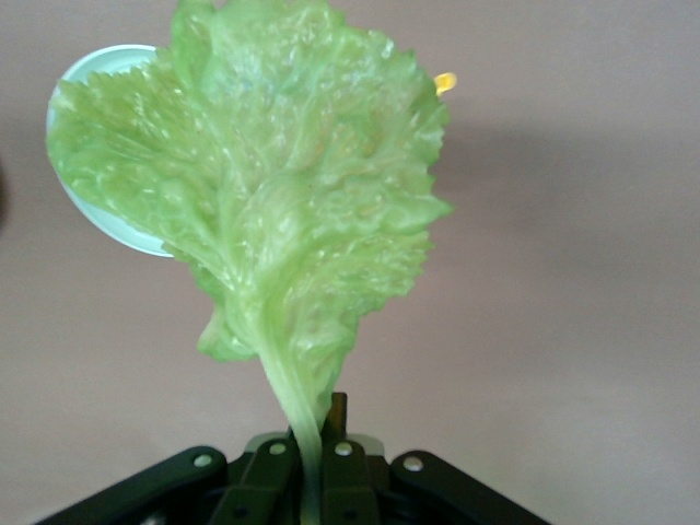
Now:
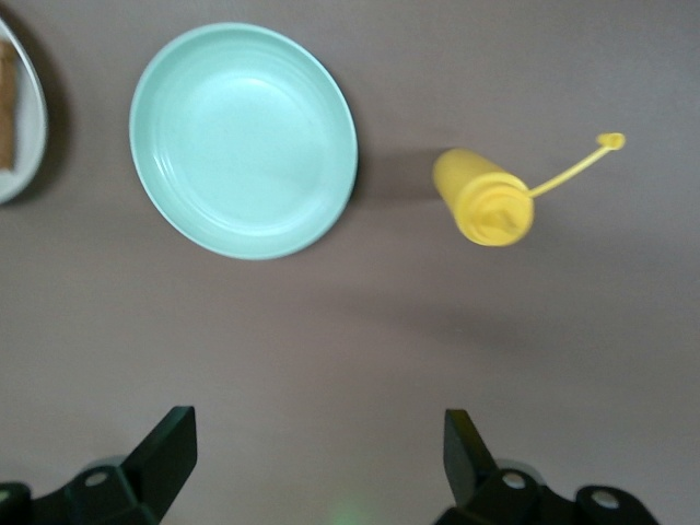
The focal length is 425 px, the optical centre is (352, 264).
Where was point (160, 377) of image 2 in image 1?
[153, 373]
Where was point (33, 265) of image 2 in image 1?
[17, 296]
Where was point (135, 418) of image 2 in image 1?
[143, 411]
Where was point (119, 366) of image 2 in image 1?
[116, 369]
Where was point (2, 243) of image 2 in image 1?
out of view
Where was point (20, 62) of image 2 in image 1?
out of view
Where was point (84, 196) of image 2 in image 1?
[39, 228]
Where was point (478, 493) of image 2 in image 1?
on the gripper
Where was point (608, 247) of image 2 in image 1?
[528, 175]
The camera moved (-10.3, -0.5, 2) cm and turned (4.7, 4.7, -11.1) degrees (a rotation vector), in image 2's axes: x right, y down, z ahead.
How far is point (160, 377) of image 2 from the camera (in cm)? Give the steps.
Match in image 1: (153, 373)
Lens distortion: small
Without the rotation = (153, 373) rotated by (-4.7, -4.7, 11.1) degrees = (82, 370)
Parallax in x = 82 − 160 = -78 px
Pixels from centre = 82 − 352 = -270 px
Depth = (focal length × move right − pixels from centre × move ahead) ÷ parallax = (425 × (-10.3) − (-270) × 2) ÷ (-78) = (-4377.5 − (-540)) ÷ (-78) = -3837.5 ÷ (-78) = 49.2 cm
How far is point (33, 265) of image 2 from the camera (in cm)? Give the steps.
Match in image 1: (17, 296)
Lens distortion: small
Without the rotation = (17, 296) rotated by (-4.7, -4.7, 11.1) degrees = (-48, 261)
Parallax in x = -48 − 33 = -81 px
Pixels from centre = -48 − 352 = -400 px
Depth = (focal length × move right − pixels from centre × move ahead) ÷ parallax = (425 × (-10.3) − (-400) × 2) ÷ (-81) = (-4377.5 − (-800)) ÷ (-81) = -3577.5 ÷ (-81) = 44.2 cm
